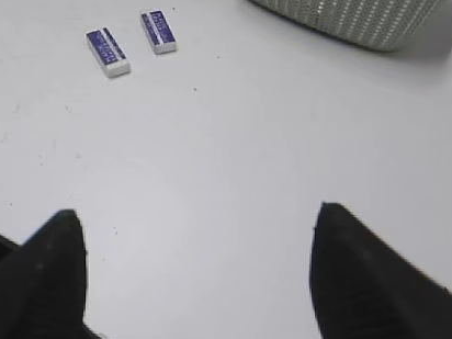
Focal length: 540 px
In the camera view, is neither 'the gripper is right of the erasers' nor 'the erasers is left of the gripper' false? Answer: yes
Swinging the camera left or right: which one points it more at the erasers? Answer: left
